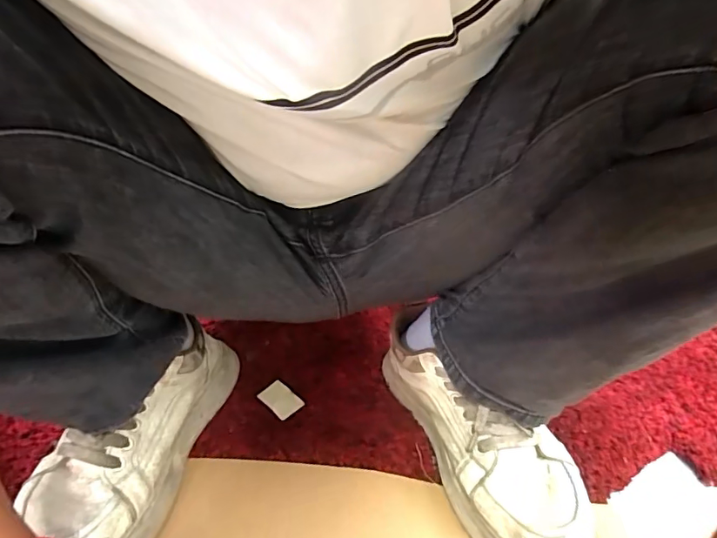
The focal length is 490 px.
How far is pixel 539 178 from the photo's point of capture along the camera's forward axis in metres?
0.284

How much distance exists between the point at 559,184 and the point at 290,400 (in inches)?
14.00

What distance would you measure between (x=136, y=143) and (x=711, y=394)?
0.610 metres

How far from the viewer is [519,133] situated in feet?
0.873

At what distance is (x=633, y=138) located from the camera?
0.783 feet

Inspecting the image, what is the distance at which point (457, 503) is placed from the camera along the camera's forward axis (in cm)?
41.9

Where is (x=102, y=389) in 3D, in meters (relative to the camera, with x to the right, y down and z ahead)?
(-0.179, 0.084, 0.339)

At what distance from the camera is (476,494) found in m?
0.395

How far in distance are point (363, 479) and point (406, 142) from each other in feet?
1.004

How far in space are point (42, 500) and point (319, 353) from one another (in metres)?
0.296

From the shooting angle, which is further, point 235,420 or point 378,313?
point 378,313

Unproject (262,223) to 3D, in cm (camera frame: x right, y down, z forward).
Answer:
(-6.9, -3.3, 34.8)

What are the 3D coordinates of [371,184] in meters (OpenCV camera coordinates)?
(0.009, -0.057, 0.330)

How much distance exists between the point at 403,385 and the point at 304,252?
8.58 inches

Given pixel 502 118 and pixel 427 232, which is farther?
pixel 427 232

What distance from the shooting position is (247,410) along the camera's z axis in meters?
0.517

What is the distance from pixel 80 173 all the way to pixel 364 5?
131mm

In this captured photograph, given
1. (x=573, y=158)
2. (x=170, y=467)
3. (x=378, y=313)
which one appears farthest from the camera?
(x=378, y=313)

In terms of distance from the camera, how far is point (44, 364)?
29.0 cm

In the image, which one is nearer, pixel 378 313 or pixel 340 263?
pixel 340 263

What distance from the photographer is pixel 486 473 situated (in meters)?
0.397

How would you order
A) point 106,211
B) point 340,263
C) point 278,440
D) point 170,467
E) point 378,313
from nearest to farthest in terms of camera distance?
1. point 106,211
2. point 340,263
3. point 170,467
4. point 278,440
5. point 378,313

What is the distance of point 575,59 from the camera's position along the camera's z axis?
239mm
